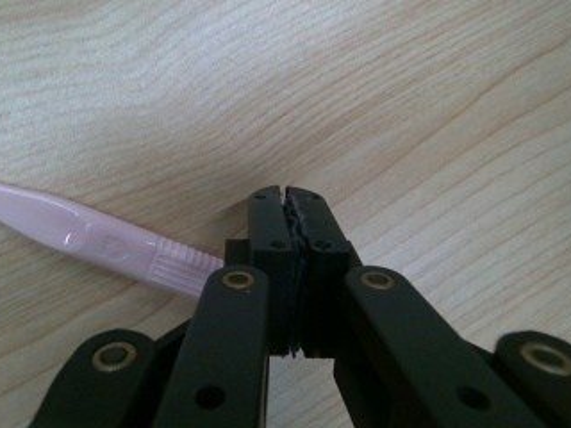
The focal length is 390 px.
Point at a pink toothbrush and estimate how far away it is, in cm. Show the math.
Pixel: (45, 222)
Edge pixels: (30, 238), (46, 194)
Size in pixels = √((46 − 30)² + (238 − 194)²) = 47 px
Actual size ≈ 1.2 cm
Depth = focal length × actual size / size in pixels = 390 × 1.2 / 47 = 10.0 cm
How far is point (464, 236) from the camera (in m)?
0.129
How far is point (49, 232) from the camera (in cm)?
9.6
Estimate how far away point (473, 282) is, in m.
0.132
